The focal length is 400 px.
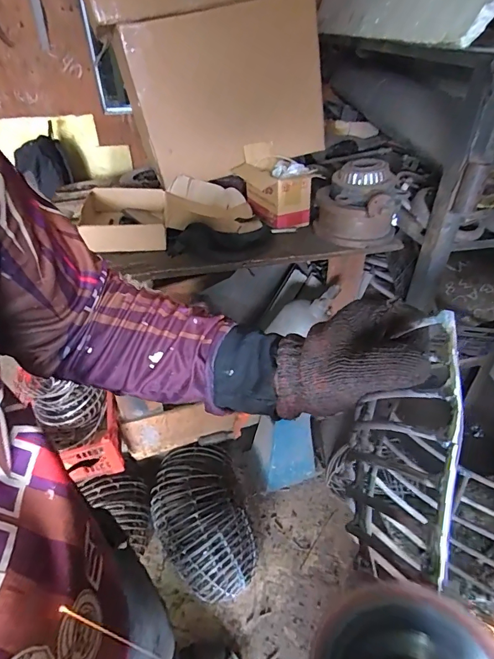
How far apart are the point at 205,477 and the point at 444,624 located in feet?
3.730

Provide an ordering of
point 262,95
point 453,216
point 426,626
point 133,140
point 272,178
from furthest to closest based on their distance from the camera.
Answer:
point 133,140, point 262,95, point 272,178, point 453,216, point 426,626

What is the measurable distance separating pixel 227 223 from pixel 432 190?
0.560m

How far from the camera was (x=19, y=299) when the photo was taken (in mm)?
262

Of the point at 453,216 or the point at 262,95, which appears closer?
the point at 453,216

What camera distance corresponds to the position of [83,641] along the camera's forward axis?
9.40 inches

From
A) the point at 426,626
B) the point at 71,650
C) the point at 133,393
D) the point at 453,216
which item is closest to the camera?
the point at 426,626

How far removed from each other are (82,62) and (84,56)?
2.4 cm

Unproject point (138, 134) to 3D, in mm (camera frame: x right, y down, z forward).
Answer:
(-471, -843, 1694)

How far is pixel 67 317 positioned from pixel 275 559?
1.117m

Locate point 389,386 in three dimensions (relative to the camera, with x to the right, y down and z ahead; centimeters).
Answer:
(8.3, 3.3, 23.2)

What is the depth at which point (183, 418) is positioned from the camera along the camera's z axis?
1.243 metres

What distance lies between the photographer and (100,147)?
5.770ft

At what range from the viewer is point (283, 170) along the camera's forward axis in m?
1.066

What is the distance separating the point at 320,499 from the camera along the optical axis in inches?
51.36

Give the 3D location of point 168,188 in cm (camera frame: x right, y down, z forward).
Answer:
(-24.3, -43.2, 120.7)

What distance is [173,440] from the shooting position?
132.0 centimetres

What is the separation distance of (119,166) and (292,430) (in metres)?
1.388

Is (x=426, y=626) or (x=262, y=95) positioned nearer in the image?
(x=426, y=626)

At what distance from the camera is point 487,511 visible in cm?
35.6

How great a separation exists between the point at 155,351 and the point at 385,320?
0.177 meters

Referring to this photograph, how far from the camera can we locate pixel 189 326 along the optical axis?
32.5 centimetres

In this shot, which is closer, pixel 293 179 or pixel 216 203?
pixel 293 179
